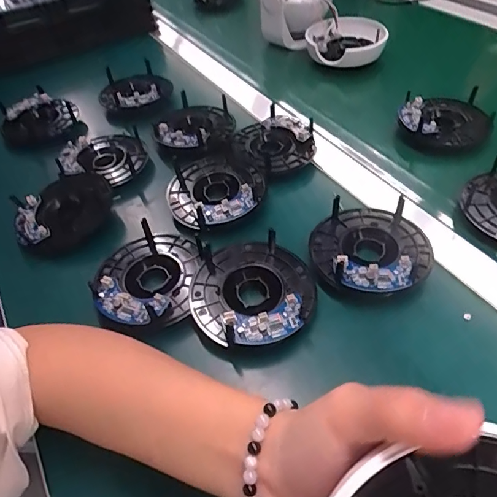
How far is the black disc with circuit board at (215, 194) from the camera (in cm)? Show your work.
Endpoints: (165, 194), (265, 194)
Real size ≈ 10.1 cm
Size in the image = 265 - 165 = 100 px
Focal length ≈ 430 px
Depth = focal length · real size / size in the image = 430 · 10.1 / 100 = 43.4 cm
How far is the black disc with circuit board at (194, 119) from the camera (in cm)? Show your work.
Endpoints: (153, 125), (236, 125)
Real size ≈ 10.0 cm
Size in the image = 236 - 153 = 83 px
Depth = focal length · real size / size in the image = 430 · 10.0 / 83 = 51.8 cm
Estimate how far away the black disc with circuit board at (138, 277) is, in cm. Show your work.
Endpoints: (143, 218), (143, 334)
Real size ≈ 9.9 cm
Size in the image = 334 - 218 = 116 px
Depth = focal length · real size / size in the image = 430 · 9.9 / 116 = 36.7 cm
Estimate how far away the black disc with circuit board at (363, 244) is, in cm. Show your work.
Endpoints: (308, 246), (432, 247)
Real size ≈ 10.8 cm
Size in the image = √((432 - 308)² + (247 - 246)²) = 124 px
Depth = focal length · real size / size in the image = 430 · 10.8 / 124 = 37.5 cm
